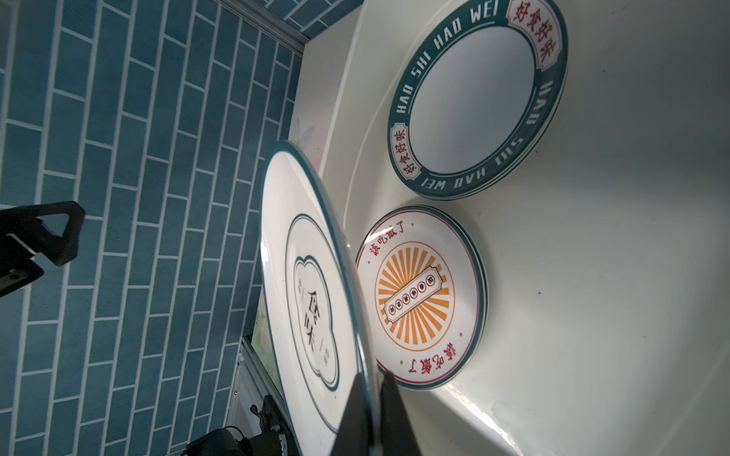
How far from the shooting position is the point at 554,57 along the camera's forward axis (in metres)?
0.193

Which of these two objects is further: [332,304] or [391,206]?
[391,206]

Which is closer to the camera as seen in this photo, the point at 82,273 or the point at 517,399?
the point at 517,399

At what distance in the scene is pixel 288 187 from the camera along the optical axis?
5.65 inches

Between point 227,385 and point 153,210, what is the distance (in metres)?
0.476

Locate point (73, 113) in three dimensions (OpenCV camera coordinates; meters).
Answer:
(-0.508, -0.200, 0.438)

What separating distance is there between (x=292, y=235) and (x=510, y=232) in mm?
187

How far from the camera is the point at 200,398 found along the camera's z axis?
66.9 centimetres

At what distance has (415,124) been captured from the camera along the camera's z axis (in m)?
0.299

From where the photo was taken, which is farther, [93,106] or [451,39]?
[93,106]

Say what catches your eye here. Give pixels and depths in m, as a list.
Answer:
- white plastic bin (592, 276): 0.185 m
- black-ringed plate (300, 296): 0.165 m
- green-rimmed plate (473, 107): 0.249 m
- orange sunburst plate (414, 300): 0.279 m

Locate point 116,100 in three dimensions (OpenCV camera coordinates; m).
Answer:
(-0.464, -0.234, 0.467)

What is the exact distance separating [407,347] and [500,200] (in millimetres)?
171

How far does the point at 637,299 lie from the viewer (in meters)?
0.167

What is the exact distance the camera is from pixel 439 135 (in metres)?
0.276

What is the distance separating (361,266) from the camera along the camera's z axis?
0.338 metres

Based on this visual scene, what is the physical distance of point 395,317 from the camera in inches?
11.63

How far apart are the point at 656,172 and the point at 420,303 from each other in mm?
201
